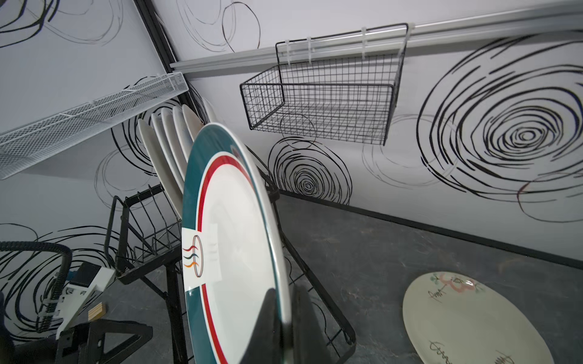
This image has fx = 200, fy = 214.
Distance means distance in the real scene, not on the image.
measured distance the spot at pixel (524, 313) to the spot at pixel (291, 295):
542 millimetres
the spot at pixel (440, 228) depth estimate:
543 millimetres
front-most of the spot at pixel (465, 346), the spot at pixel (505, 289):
the spot at pixel (465, 346)
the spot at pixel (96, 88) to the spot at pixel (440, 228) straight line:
974 millimetres
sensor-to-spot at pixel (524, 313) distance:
366 millimetres
